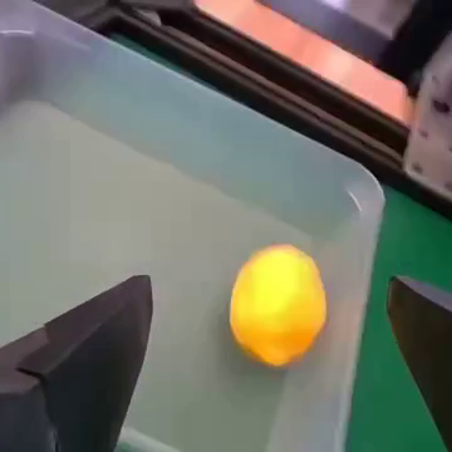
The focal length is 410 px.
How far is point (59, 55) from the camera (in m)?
0.275
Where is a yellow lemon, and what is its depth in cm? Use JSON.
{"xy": [276, 315], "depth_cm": 19.9}
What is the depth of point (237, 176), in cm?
28.7
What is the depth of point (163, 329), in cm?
22.4
